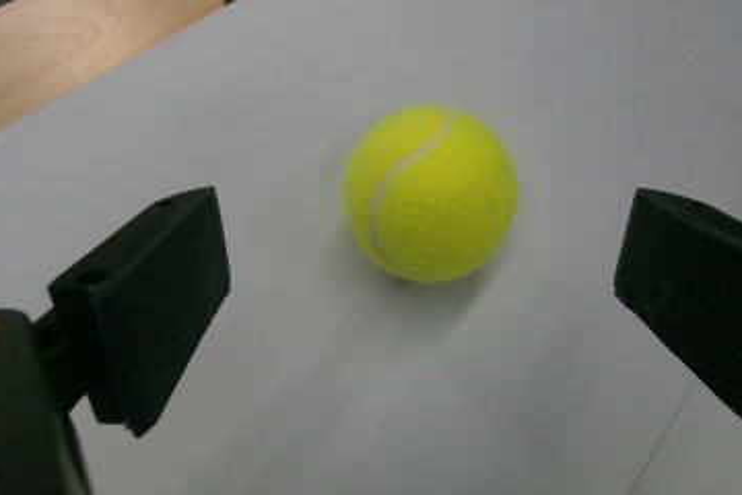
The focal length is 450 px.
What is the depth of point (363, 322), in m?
0.18
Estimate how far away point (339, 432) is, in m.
0.17
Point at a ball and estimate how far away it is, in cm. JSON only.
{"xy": [431, 196], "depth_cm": 14.4}
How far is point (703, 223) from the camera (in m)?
0.07
